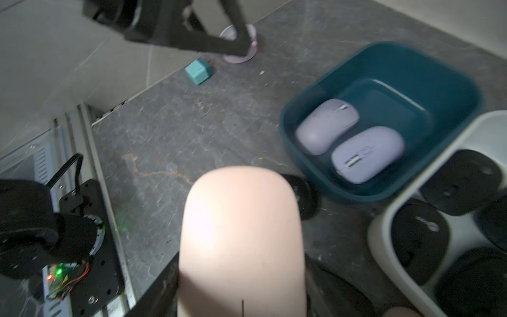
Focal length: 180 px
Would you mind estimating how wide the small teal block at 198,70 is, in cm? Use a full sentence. The small teal block at 198,70 is roughly 4.8 centimeters across.
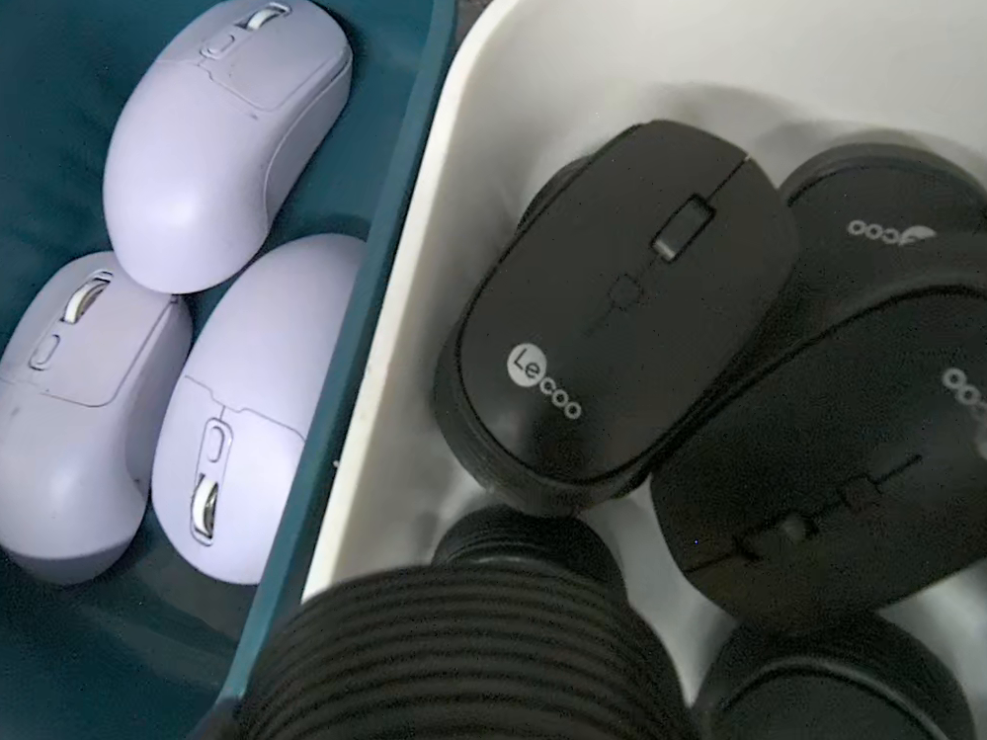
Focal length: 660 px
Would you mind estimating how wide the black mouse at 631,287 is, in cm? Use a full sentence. The black mouse at 631,287 is roughly 5.5 centimeters across.
